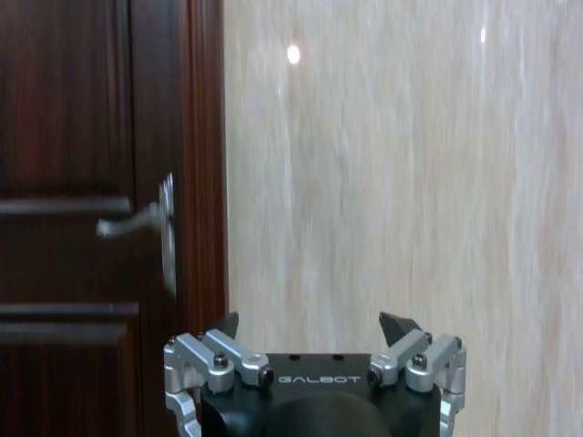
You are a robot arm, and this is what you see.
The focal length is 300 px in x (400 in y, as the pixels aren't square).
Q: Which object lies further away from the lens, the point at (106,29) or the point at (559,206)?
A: the point at (106,29)
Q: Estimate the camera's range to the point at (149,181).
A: 50 cm
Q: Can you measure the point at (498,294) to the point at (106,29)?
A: 67 cm
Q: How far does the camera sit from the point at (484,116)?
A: 37 cm
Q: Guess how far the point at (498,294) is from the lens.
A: 38 cm
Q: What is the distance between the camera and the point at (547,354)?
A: 38 cm
